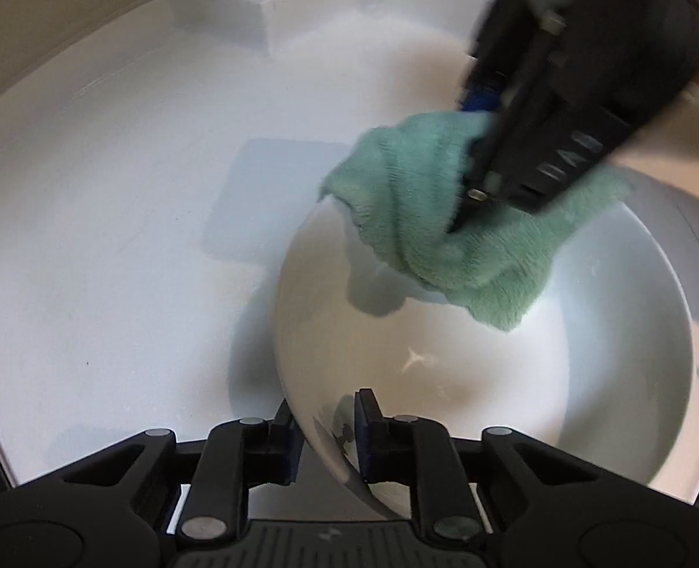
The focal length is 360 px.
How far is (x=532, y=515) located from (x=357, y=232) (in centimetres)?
15.3

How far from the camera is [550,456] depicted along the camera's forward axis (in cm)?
7.4

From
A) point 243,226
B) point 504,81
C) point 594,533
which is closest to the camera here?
point 594,533

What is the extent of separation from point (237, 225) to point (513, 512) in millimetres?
246

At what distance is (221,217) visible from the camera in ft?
0.838

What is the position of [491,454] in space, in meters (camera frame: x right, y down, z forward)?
(0.038, 0.044, 0.081)

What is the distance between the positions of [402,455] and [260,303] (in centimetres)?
16.4

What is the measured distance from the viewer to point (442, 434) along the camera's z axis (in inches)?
3.51

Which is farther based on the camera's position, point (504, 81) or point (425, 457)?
point (504, 81)

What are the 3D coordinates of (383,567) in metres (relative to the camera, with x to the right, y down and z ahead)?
(0.006, 0.047, 0.046)

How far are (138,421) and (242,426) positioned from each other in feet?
0.494

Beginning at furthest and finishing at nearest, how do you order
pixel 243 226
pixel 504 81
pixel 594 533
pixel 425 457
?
pixel 243 226
pixel 504 81
pixel 425 457
pixel 594 533

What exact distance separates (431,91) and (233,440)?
0.371 m

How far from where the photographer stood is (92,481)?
61mm

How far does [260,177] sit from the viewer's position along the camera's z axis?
0.894ft

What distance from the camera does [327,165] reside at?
0.283 m

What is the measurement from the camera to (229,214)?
10.13 inches

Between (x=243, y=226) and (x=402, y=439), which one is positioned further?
(x=243, y=226)

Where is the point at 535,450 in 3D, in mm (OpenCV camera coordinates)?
(51, 43, 79)

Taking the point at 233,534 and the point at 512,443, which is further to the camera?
the point at 512,443

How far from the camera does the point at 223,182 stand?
0.882 ft

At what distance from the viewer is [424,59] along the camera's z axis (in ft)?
1.167

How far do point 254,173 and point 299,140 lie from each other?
2.03 inches
